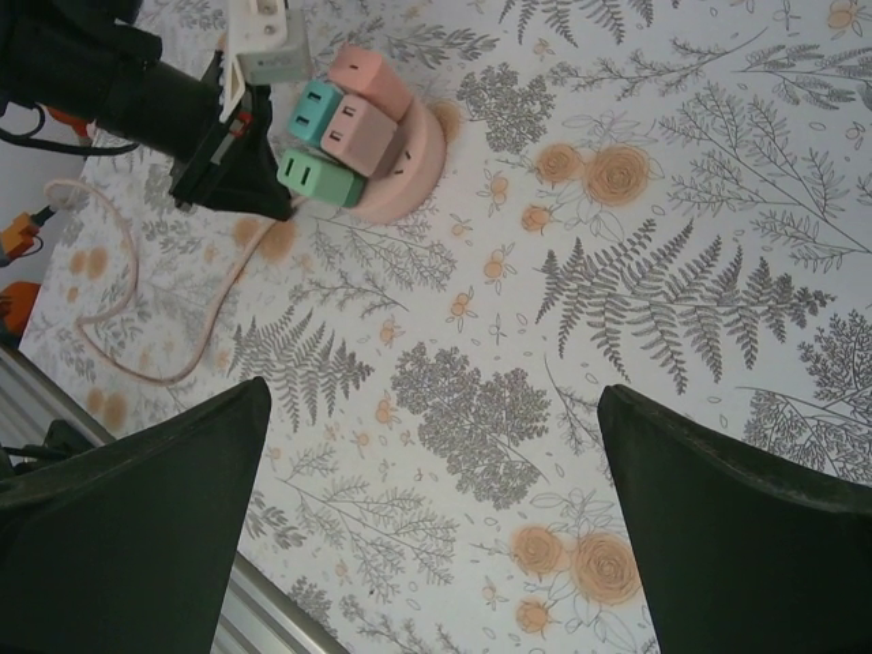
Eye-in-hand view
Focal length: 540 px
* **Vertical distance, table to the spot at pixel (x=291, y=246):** 0 mm
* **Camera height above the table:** 333 mm
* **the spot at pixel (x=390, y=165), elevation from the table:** 33 mm
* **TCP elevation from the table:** 202 mm
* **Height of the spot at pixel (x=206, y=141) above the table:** 119 mm
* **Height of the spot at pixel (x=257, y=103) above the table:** 105 mm
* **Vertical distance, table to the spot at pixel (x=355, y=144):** 73 mm
